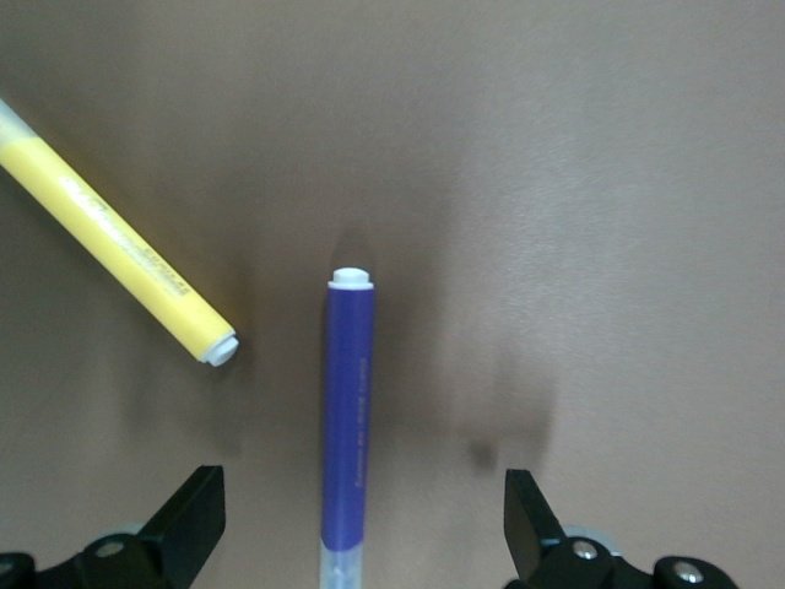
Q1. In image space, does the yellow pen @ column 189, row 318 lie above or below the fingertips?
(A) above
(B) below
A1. A

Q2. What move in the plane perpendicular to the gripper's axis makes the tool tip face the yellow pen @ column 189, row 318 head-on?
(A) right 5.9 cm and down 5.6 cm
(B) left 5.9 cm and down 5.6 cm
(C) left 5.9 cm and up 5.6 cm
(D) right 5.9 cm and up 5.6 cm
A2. C

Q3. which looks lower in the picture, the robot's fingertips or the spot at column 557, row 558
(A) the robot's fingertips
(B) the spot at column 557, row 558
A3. B

